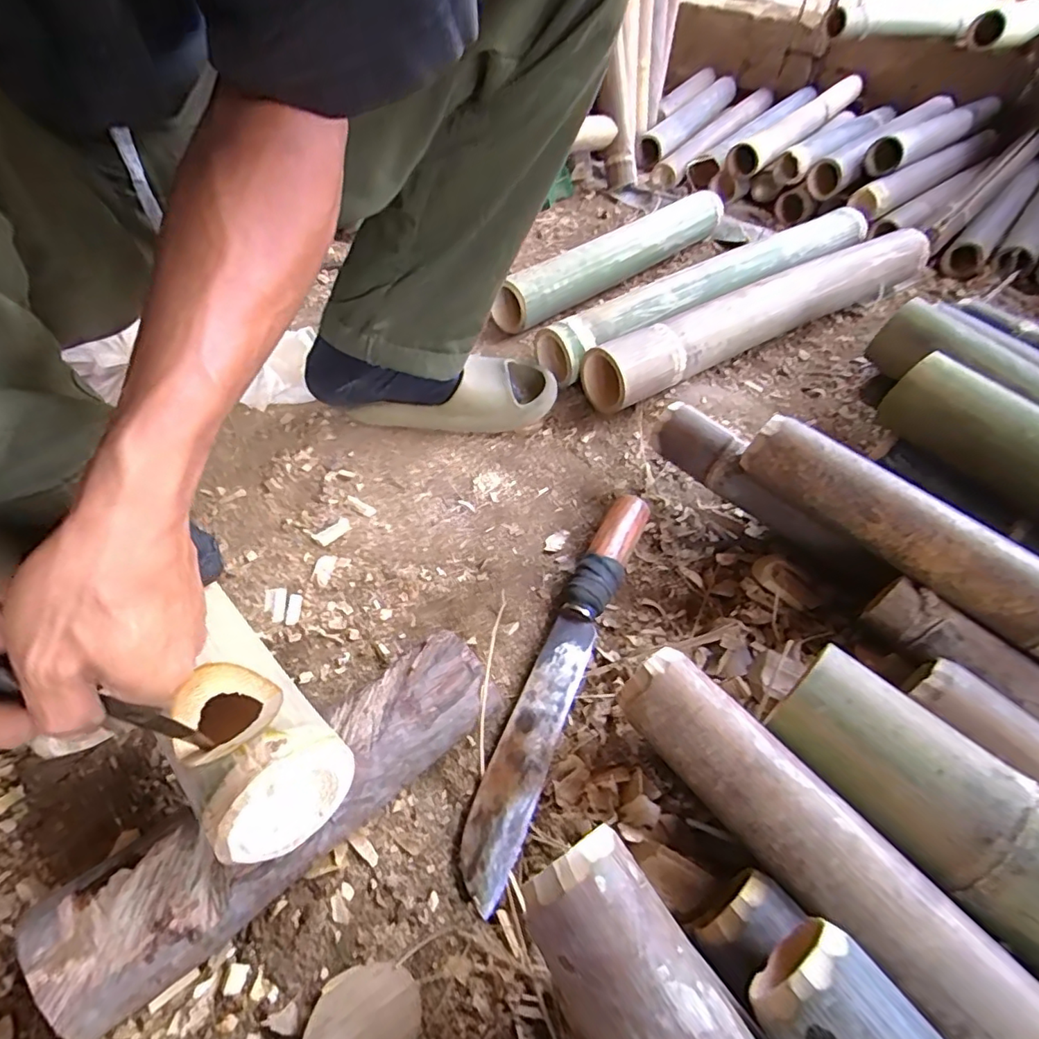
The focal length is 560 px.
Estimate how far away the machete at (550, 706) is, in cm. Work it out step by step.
Edges: (622, 495), (470, 899)
Actual size: about 34.0 cm
Size in the image = sqrt((622 - 470)^2 + (899 - 495)^2) = 432 px
Distance from the camera = focal length * actual size / size in the image = 560 * 34.0 / 432 = 44.1 cm
